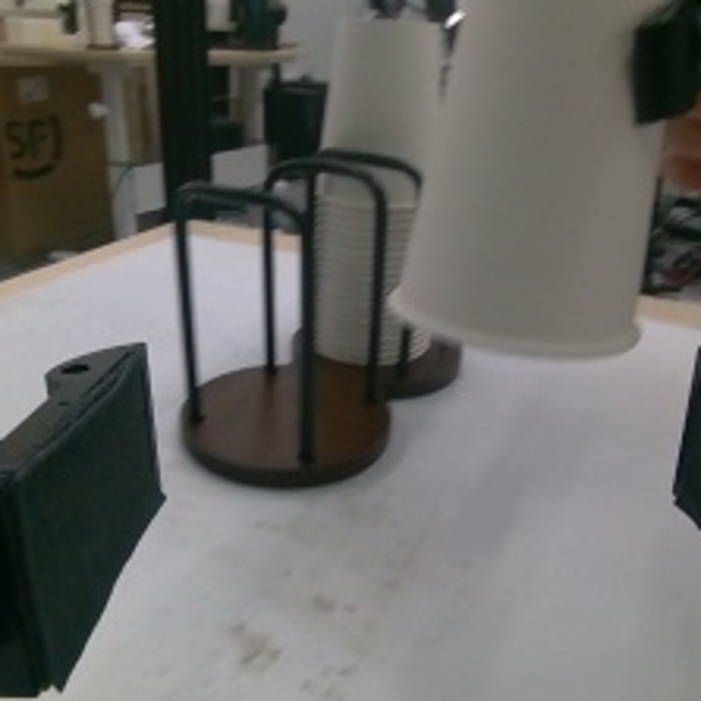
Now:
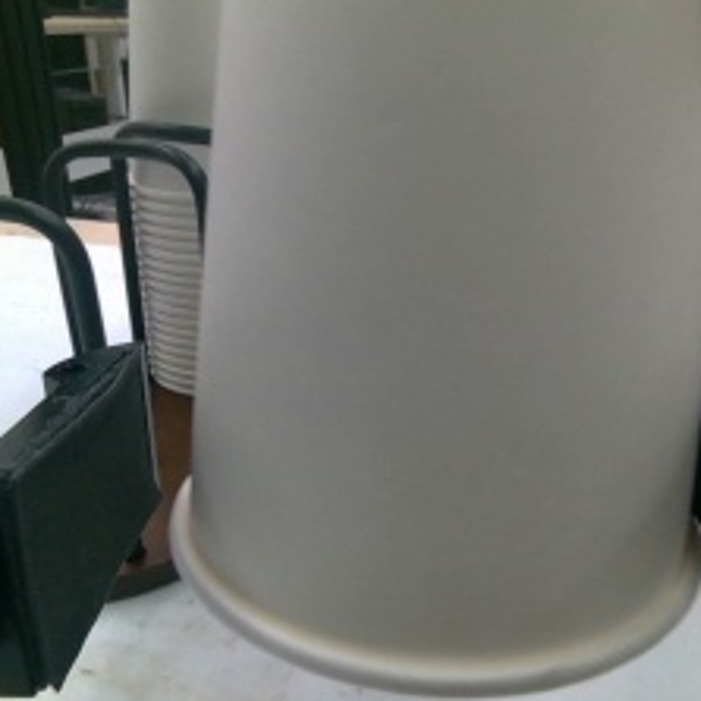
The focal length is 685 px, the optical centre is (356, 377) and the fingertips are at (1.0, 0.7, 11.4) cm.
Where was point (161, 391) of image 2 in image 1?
[331, 364]
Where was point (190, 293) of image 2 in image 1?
[355, 280]
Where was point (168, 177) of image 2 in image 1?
[351, 190]
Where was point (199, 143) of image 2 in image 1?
[381, 165]
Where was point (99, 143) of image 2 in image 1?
[308, 161]
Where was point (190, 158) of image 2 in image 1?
[373, 176]
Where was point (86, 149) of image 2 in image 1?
[296, 168]
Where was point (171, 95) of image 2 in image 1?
[360, 127]
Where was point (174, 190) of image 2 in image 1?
[355, 200]
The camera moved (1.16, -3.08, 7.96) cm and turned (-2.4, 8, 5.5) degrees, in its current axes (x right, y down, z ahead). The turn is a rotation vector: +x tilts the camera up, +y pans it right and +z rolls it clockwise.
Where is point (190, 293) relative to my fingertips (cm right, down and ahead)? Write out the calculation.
Same point in image 1: (355, 280)
Lens distortion: small
Without the rotation = (355, 280) rotated by (2.4, -8, -5.5) degrees = (248, 254)
Parallax in x = 248 - 190 = 58 px
Pixels from centre = 248 - 356 = -108 px
Depth = (focal length * move right - pixels from centre * move ahead) / parallax = (685 * 1.16 - (-108) * 7.96) / 58 = (794.6 - (-859.68)) / 58 = 1654.28 / 58 = 28.5 cm
Right of the camera = (x - centre x) * depth / focal length = (190 - 356) * 28.5 / 685 = -6.9 cm
Down from the camera = (y - centre y) * depth / focal length = (293 - 377) * 28.5 / 685 = -3.5 cm
From the fingertips = (right, down, depth) - fingertips = (-6.9, -3.5, 28.5) - (1.0, 0.7, 11.4) = (-7.9, -4.2, 17.1) cm
Between the fingers? no
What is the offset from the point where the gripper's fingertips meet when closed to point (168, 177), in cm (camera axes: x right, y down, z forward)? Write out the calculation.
Same point in image 1: (351, 190)
Lens distortion: small
Without the rotation = (351, 190) rotated by (2.4, -8, -5.5) degrees = (234, 162)
Parallax in x = 234 - 168 = 66 px
Pixels from centre = 234 - 356 = -122 px
Depth = (focal length * move right - pixels from centre * move ahead) / parallax = (685 * 1.16 - (-122) * 7.96) / 66 = (794.6 - (-971.12)) / 66 = 1765.72 / 66 = 26.8 cm
Right of the camera = (x - centre x) * depth / focal length = (168 - 356) * 26.8 / 685 = -7.4 cm
Down from the camera = (y - centre y) * depth / focal length = (177 - 377) * 26.8 / 685 = -7.8 cm
From the fingertips = (right, down, depth) - fingertips = (-7.4, -7.8, 26.8) - (1.0, 0.7, 11.4) = (-8.4, -8.5, 15.4) cm
Between the fingers? no
